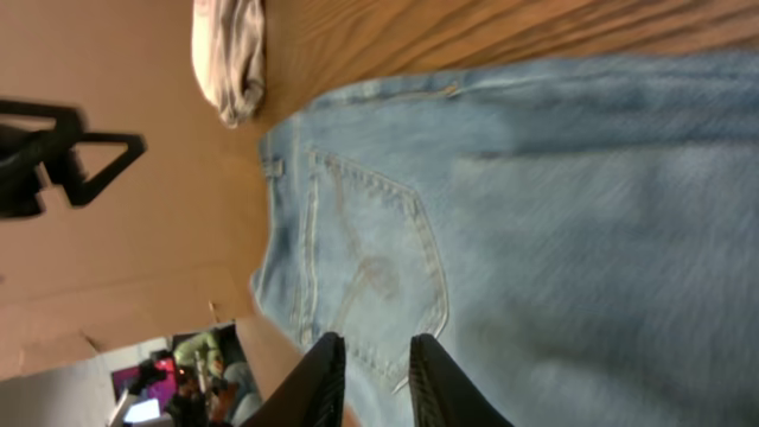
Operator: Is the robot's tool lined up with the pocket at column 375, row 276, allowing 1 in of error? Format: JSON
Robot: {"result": false}
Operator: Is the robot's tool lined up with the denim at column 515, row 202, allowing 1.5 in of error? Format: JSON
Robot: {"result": false}
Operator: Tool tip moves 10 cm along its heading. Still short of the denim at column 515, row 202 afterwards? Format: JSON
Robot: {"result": false}
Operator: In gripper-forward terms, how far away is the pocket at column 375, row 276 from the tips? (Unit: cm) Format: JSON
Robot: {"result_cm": 12.1}
